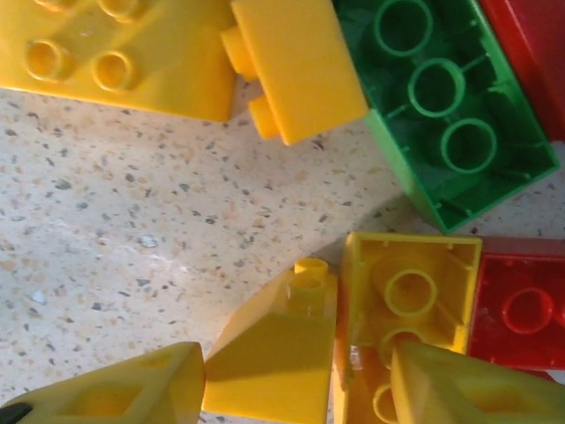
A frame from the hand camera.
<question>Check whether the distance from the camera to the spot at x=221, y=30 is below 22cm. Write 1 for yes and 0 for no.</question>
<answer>1</answer>
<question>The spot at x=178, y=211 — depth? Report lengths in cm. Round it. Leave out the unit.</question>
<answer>12</answer>
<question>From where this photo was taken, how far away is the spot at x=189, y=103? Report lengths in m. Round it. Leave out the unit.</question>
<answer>0.10</answer>
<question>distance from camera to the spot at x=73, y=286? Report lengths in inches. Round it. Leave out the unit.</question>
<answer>5</answer>
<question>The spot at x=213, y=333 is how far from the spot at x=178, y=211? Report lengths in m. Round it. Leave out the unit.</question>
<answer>0.04</answer>
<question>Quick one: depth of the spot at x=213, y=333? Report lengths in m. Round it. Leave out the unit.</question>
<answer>0.13</answer>
